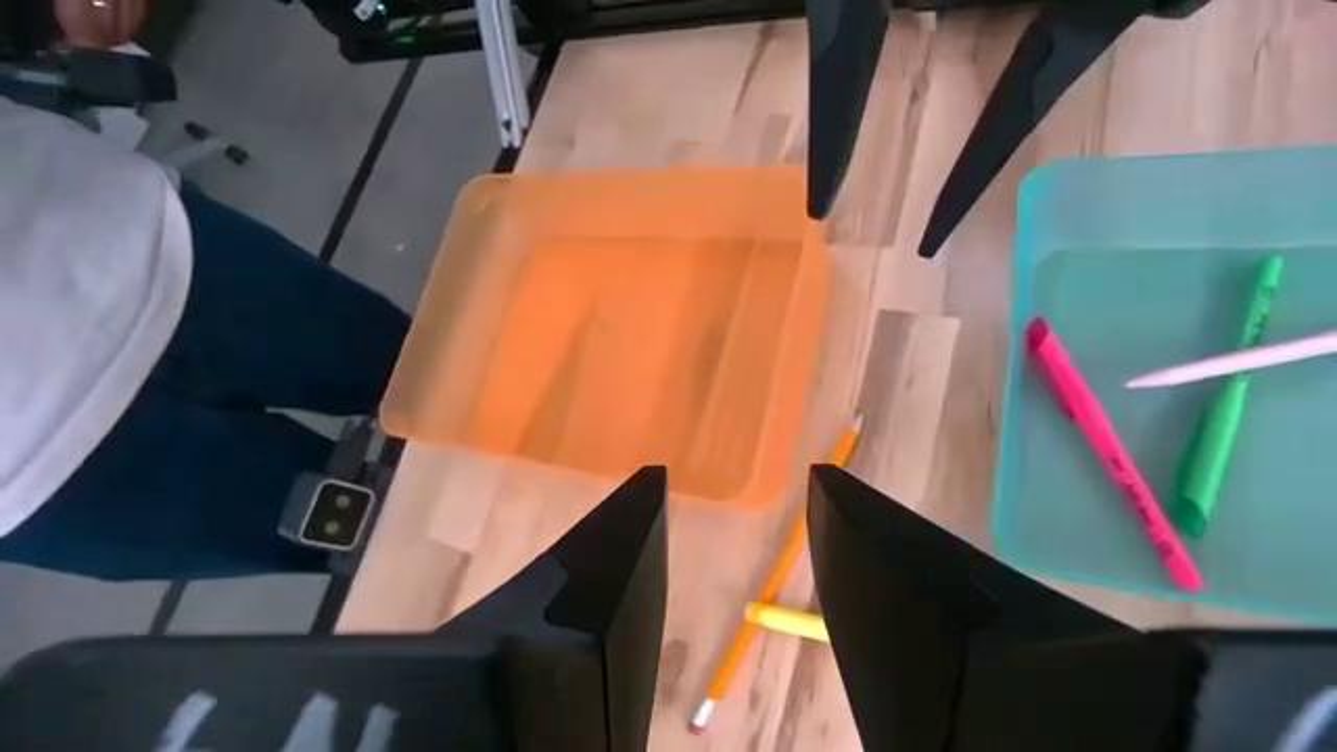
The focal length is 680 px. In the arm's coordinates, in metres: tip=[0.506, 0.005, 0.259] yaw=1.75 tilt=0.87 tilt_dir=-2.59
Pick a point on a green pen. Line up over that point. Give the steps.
Green pen: pixel (1204, 462)
Spot straight below the gripper: (914, 624)
Offset right in the image ≈ 0.132 m
Offset up in the image ≈ 0.061 m
Image right, in the arm's axes = (cos(yaw), sin(yaw)) = (cos(1.75), sin(1.75)) = (-0.178, 0.984)
Image up, in the arm's axes = (-sin(yaw), cos(yaw)) = (-0.984, -0.178)
Move = offset right × image right + offset up × image up = 0.132 × (-0.178, 0.984) + 0.061 × (-0.984, -0.178) = (-0.084, 0.119) m
New position = tip + move = (0.506, 0.005) + (-0.084, 0.119) = (0.422, 0.124) m
Distance to move = √((-0.084)² + 0.119²) = 0.146 m
Lined up before the move (within 0.02 m)? 0.146 ≥ 0.02, so no
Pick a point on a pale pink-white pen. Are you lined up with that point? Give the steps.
Pale pink-white pen: pixel (1218, 364)
Spot straight below the gripper: (914, 624)
Offset right in the image ≈ 0.147 m
Offset up in the image ≈ 0.103 m
Image right, in the arm's axes = (cos(yaw), sin(yaw)) = (cos(1.75), sin(1.75)) = (-0.178, 0.984)
Image up, in the arm's axes = (-sin(yaw), cos(yaw)) = (-0.984, -0.178)
Move = offset right × image right + offset up × image up = 0.147 × (-0.178, 0.984) + 0.103 × (-0.984, -0.178) = (-0.128, 0.126) m
New position = tip + move = (0.506, 0.005) + (-0.128, 0.126) = (0.378, 0.131) m
Distance to move = √((-0.128)² + 0.126²) = 0.180 m
Lined up (within 0.02 m)? 0.180 ≥ 0.02, so no
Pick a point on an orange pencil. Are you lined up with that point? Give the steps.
Orange pencil: pixel (721, 686)
Spot straight below the gripper: (914, 624)
Offset right in the image ≈ -0.099 m
Offset up in the image ≈ -0.027 m
Image right, in the arm's axes = (cos(yaw), sin(yaw)) = (cos(1.75), sin(1.75)) = (-0.178, 0.984)
Image up, in the arm's axes = (-sin(yaw), cos(yaw)) = (-0.984, -0.178)
Move = offset right × image right + offset up × image up = -0.099 × (-0.178, 0.984) + (-0.027) × (-0.984, -0.178) = (0.044, -0.093) m
New position = tip + move = (0.506, 0.005) + (0.044, -0.093) = (0.550, -0.088) m
Distance to move = √(0.044² + (-0.093)²) = 0.103 m
Lined up (within 0.02 m)? 0.103 ≥ 0.02, so no
